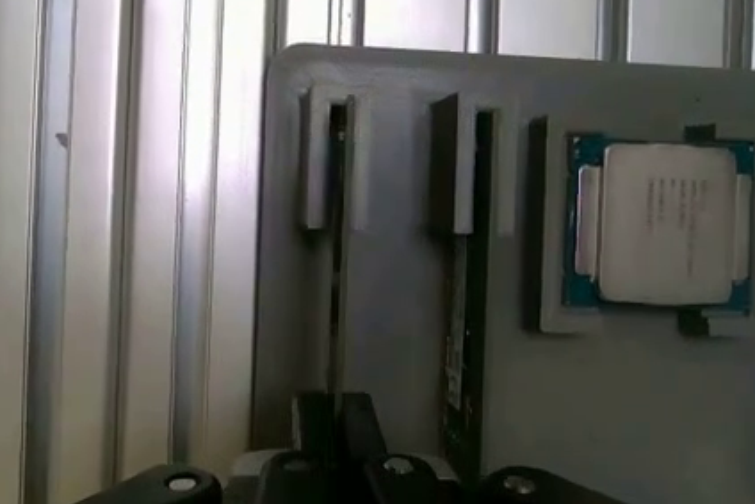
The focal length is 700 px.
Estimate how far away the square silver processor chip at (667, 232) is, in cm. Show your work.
True span ~ 4.2 cm
Opposite edges: (667, 145), (667, 305)
Span in the image = 305 - 145 = 160 px
Depth = focal length * true span / span in the image = 700 * 4.2 / 160 = 18.4 cm
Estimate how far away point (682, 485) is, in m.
0.194
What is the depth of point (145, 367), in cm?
19.3
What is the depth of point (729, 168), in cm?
18.3
